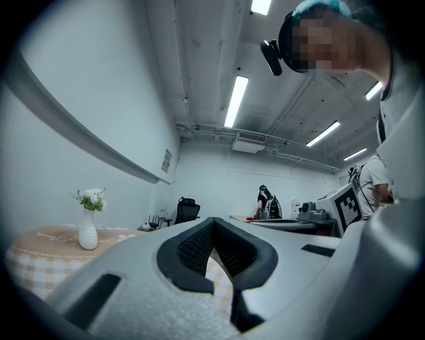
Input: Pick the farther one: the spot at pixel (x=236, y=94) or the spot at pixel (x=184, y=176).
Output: The spot at pixel (x=184, y=176).
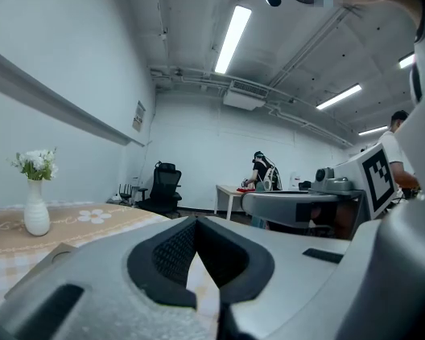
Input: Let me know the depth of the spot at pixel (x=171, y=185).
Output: Around 2.00 m.
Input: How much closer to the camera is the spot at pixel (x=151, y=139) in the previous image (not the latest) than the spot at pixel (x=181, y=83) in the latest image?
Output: 0.88 m.
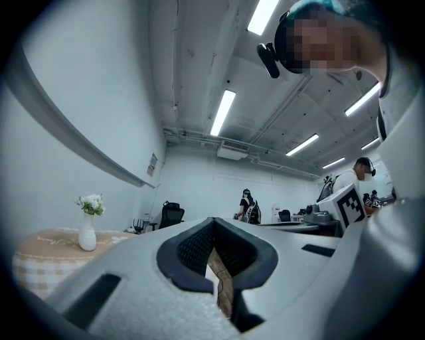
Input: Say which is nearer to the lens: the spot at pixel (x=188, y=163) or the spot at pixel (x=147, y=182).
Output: The spot at pixel (x=147, y=182).
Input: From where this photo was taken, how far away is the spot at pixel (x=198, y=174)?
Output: Around 3.30 m.
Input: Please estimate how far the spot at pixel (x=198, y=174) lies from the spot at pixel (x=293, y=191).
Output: Around 4.63 m.
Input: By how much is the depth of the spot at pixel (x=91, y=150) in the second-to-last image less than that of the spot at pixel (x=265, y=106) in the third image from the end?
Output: 1.15 m.
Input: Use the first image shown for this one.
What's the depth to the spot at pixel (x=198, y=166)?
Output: Around 3.19 m.
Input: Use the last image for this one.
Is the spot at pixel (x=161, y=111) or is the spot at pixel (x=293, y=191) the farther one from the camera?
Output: The spot at pixel (x=293, y=191).
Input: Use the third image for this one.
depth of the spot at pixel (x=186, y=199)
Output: Around 2.90 m.
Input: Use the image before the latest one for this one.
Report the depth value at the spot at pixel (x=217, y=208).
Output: Around 3.04 m.
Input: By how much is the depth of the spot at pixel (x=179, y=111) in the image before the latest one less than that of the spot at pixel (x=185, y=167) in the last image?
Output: 0.47 m.
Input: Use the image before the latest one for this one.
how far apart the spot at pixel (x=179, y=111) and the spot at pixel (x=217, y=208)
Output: Around 2.66 m.
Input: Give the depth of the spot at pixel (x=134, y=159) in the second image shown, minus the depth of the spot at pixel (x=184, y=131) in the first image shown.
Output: -0.70 m.
